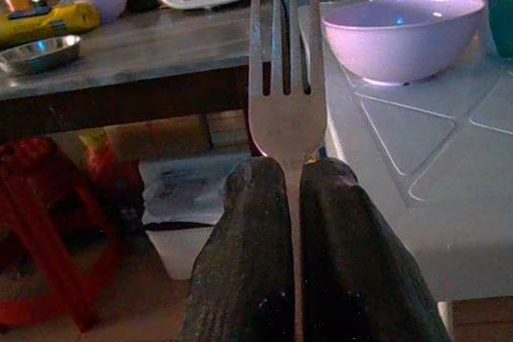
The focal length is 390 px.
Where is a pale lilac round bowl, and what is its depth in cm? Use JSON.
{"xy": [404, 34], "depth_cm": 30.8}
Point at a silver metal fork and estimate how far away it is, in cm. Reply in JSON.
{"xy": [288, 126], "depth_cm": 11.0}
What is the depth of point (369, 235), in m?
0.066
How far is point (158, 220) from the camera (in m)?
1.021
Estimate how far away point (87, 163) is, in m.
1.247
